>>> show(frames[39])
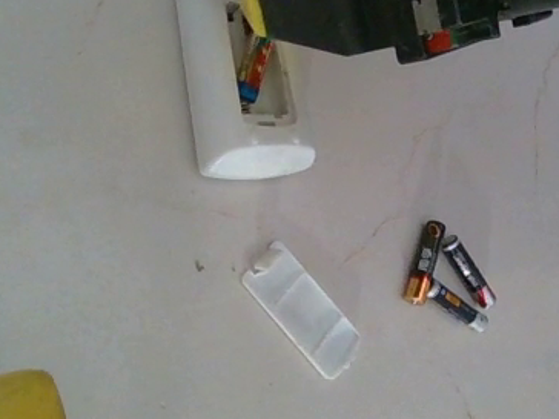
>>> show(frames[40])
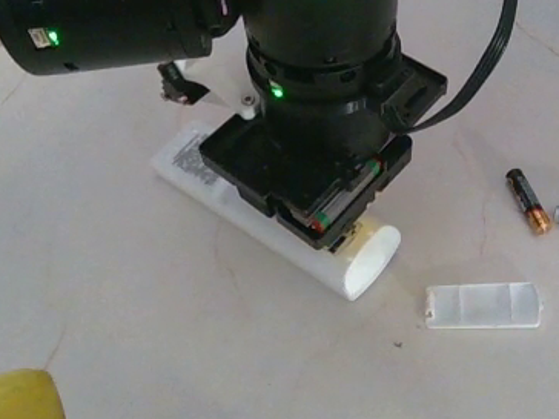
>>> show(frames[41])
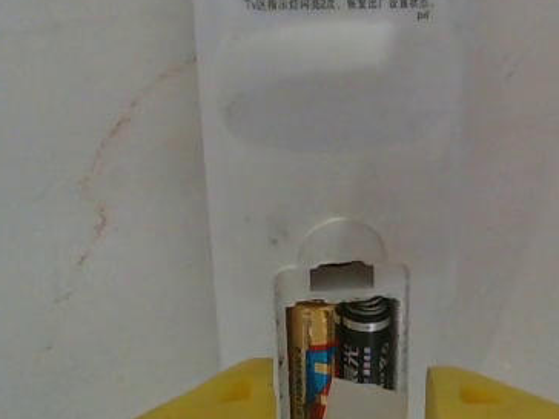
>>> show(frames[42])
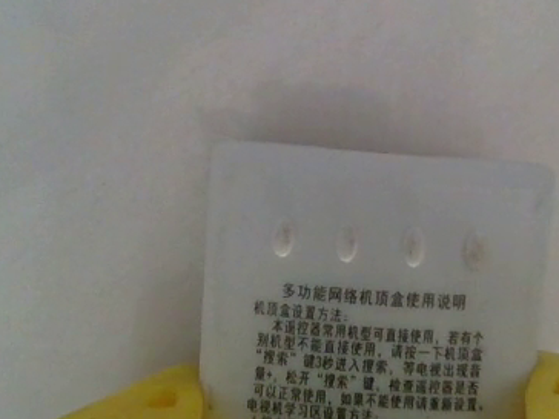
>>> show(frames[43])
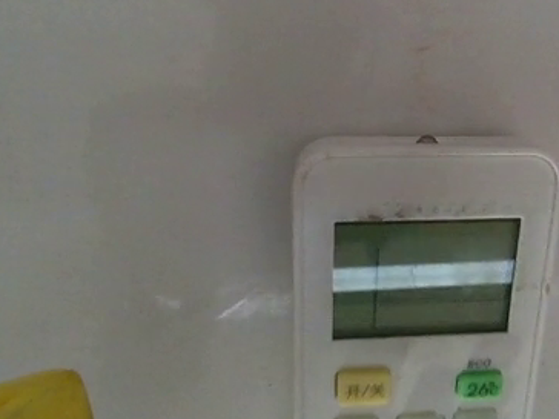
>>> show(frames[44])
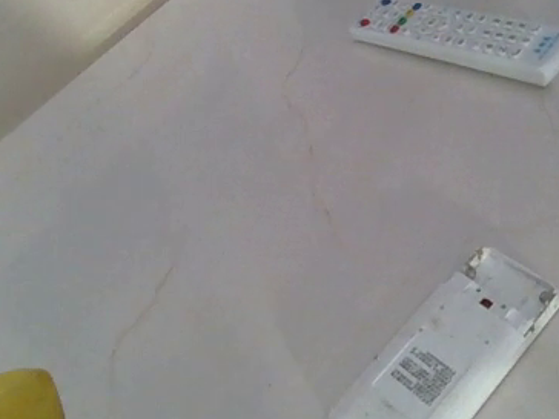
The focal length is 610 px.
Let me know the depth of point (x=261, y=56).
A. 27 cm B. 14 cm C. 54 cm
C
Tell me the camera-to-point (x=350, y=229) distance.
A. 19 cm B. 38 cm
B
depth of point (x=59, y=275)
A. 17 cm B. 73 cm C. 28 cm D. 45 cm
D
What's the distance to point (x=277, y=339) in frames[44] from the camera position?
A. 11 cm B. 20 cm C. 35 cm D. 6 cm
C
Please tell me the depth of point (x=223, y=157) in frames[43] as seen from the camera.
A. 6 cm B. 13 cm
B
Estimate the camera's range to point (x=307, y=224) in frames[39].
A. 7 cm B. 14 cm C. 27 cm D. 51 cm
C
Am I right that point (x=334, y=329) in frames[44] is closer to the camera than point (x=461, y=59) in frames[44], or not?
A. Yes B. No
A
